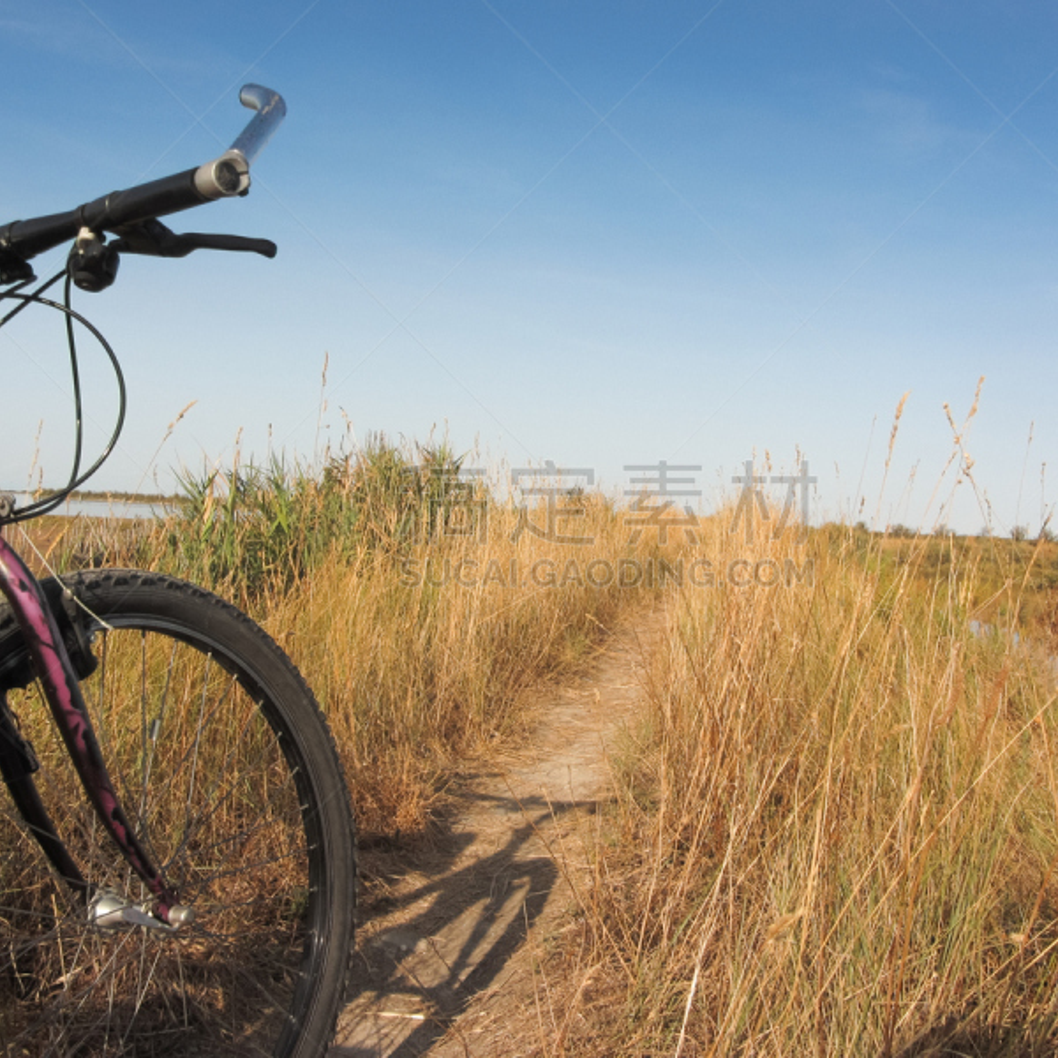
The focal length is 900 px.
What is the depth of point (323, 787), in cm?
77.5
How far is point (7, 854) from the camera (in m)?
0.865
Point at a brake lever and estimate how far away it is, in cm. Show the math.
Position in the image: (184, 244)
Endpoints: (111, 244), (277, 247)
Span in pixels = sqrt((277 - 111)^2 + (247 - 244)^2) = 166 px
Real span: about 11.5 cm
Distance = focal length * real span / span in pixels = 900 * 11.5 / 166 = 62.3 cm
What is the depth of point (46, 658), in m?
0.656
